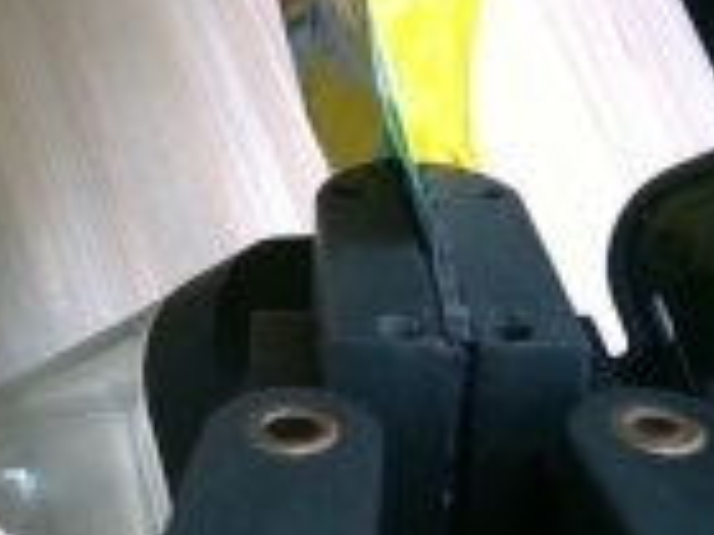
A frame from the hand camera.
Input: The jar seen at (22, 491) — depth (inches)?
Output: 7.6 inches
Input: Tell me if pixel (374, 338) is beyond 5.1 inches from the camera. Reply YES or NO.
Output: NO
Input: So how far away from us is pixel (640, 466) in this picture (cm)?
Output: 7.0 centimetres
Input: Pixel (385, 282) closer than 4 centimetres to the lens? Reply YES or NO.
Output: NO
